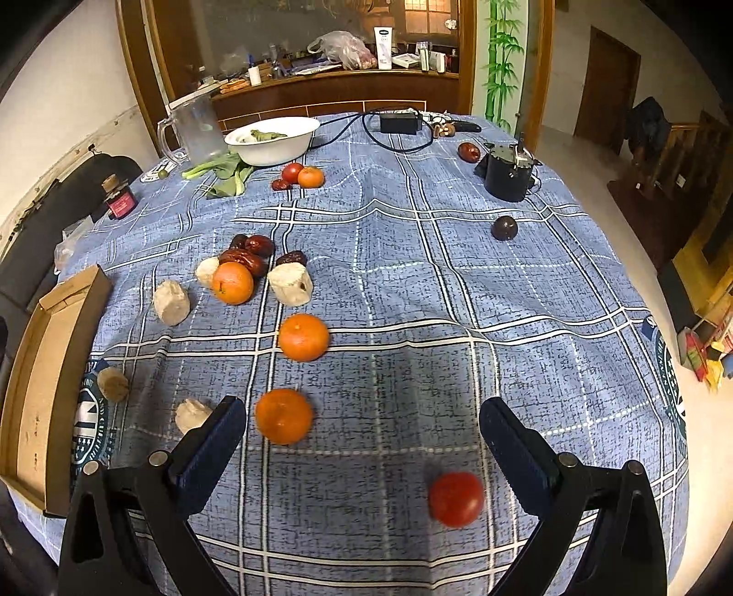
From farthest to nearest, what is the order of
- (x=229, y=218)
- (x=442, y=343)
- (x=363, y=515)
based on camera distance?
(x=229, y=218)
(x=442, y=343)
(x=363, y=515)

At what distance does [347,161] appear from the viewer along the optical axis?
0.328 meters

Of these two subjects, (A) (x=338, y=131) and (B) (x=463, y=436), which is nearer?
(B) (x=463, y=436)

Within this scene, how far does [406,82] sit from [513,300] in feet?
2.782

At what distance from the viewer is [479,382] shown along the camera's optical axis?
16.8cm

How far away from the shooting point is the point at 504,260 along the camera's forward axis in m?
0.234

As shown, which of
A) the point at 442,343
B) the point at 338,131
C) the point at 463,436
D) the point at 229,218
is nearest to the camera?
the point at 463,436

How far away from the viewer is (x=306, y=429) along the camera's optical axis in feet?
0.490

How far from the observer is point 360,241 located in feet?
0.842

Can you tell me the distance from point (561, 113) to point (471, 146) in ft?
13.876

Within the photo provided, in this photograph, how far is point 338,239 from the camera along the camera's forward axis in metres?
0.264

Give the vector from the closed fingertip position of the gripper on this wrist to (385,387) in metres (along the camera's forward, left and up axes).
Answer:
(0.047, -0.014, -0.009)

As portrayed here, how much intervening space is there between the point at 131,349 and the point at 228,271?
134mm

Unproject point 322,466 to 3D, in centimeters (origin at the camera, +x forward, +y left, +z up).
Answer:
(14.9, 2.3, -8.9)

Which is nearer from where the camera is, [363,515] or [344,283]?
[363,515]

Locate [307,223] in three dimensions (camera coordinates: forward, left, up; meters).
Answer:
(0.282, 0.058, 0.098)

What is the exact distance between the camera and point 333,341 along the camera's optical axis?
0.648 feet

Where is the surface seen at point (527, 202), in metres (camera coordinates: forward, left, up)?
(0.286, -0.205, 0.141)

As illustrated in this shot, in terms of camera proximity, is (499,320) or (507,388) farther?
(499,320)

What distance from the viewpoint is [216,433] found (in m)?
0.079

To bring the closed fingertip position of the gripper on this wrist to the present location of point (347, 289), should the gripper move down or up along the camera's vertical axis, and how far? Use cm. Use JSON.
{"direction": "up", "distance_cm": 5.7}

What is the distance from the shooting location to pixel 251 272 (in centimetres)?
22.6

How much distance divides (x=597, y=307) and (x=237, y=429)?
28.1cm

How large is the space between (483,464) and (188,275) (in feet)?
1.016

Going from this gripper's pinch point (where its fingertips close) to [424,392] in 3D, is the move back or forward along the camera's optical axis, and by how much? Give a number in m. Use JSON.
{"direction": "forward", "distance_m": 0.041}

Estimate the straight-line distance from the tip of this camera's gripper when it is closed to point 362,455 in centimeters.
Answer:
5.1

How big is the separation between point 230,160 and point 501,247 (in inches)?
16.74
